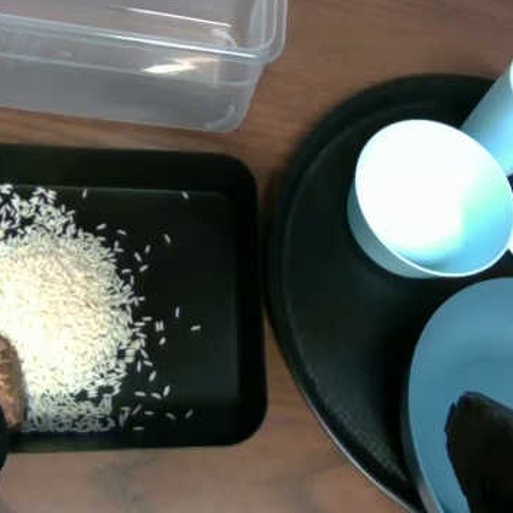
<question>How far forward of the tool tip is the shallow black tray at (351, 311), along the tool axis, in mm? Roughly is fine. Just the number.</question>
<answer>214</answer>
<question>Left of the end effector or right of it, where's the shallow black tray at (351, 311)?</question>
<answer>right</answer>
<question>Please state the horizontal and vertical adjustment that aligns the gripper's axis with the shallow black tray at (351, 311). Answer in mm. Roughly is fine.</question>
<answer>88 right; 114 down</answer>
